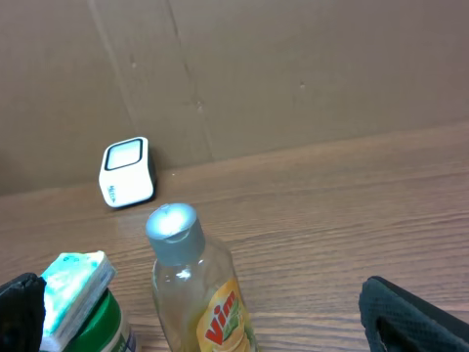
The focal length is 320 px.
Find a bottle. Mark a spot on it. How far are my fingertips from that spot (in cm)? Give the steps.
Where the fingertips would meet: pixel (208, 291), depth ≈ 9.5 cm
Bottle: pixel (197, 296), depth ≈ 18.6 cm
Forward = object depth - fingertip depth = 18.6 - 9.5 = 9.1 cm
Right of the fingertips ≈ -0.6 cm
Down from the fingertips ≈ 3.7 cm
Straight-line distance = sqrt(forward^2 + right^2 + down^2) = sqrt(9.1^2 + (-0.6)^2 + 3.7^2) = 9.8 cm
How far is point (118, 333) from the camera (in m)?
0.251
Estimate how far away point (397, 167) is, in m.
0.460
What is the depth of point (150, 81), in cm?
60.6
